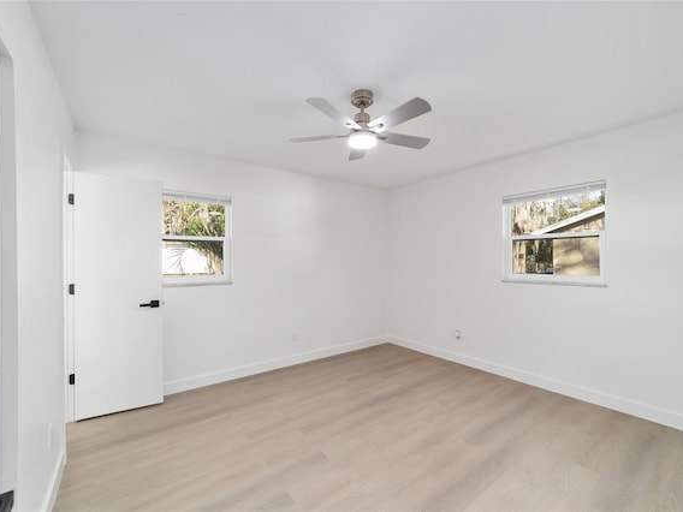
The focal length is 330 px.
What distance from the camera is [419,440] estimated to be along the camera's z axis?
2.39 meters

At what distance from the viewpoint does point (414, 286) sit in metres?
4.74

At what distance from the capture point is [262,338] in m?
3.92

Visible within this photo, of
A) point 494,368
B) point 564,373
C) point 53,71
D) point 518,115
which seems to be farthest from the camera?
point 494,368

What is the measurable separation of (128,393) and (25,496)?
158cm

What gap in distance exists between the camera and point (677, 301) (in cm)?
250

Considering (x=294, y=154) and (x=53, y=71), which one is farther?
(x=294, y=154)

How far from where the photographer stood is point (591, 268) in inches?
119

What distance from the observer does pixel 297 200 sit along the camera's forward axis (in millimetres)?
4236

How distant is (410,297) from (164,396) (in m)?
3.24

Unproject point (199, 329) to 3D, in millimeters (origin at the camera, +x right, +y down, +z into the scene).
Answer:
(-1493, 780, 3483)

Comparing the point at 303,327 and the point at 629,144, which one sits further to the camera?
the point at 303,327

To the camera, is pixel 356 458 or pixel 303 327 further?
pixel 303 327

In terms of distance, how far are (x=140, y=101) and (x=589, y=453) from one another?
399cm

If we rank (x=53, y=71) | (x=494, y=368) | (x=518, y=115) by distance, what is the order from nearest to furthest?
(x=53, y=71), (x=518, y=115), (x=494, y=368)

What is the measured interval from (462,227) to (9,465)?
13.5 ft

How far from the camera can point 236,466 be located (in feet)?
6.97

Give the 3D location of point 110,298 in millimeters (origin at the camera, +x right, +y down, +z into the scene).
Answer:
(-1949, 362, 2816)

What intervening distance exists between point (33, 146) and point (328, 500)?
2305 mm

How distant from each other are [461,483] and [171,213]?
11.2 ft

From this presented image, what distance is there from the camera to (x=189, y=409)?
9.64ft

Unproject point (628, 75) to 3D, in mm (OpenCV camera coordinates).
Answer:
(1789, -1126, 1989)

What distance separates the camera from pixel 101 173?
9.93 feet
